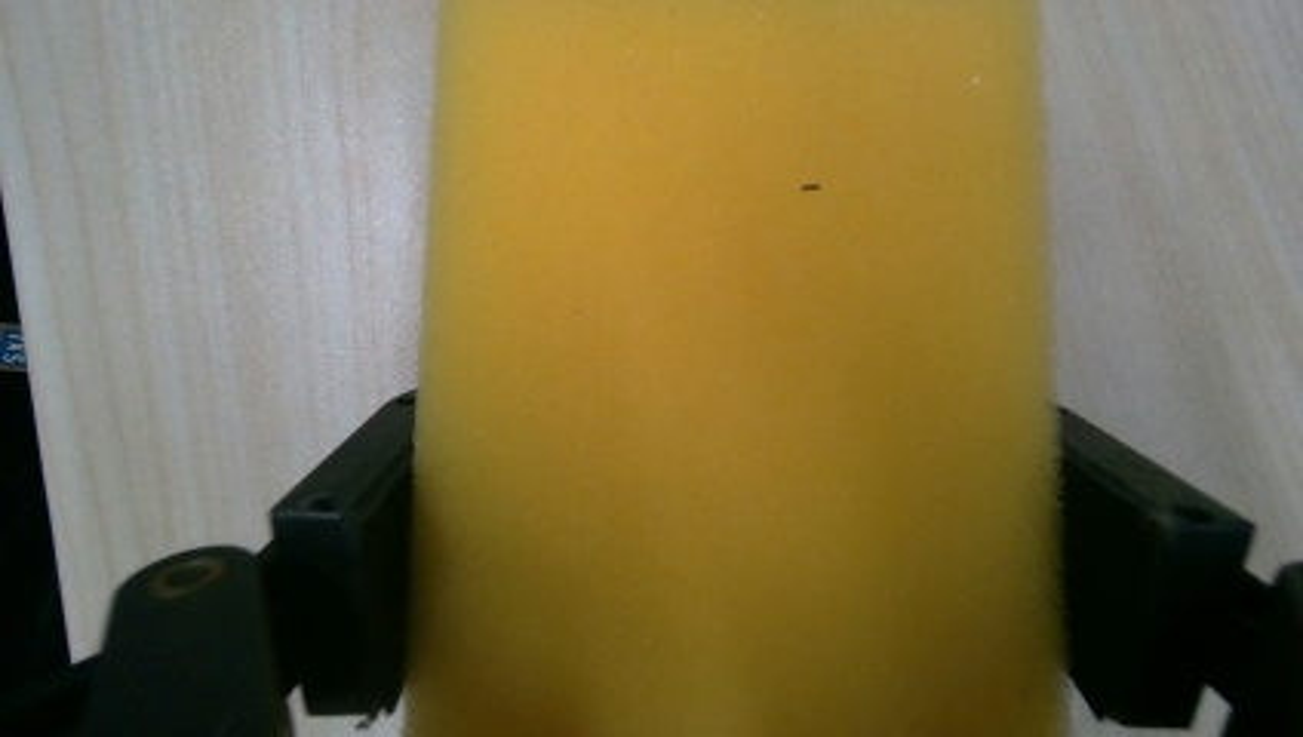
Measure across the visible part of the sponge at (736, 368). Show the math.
Physical span ≈ 6.2 cm
Opposite edges: (422, 368), (1049, 368)
Span in pixels = 1049 − 422 = 627 px
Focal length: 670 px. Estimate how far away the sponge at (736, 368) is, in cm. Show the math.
Distance = focal length × physical span / span in pixels = 670 × 6.2 / 627 = 6.6 cm
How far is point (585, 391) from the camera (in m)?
0.062
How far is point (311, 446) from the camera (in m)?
0.107
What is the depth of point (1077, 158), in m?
0.109
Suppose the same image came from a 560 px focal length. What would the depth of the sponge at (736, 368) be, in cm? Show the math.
Distance = focal length × physical span / span in pixels = 560 × 6.2 / 627 = 5.5 cm
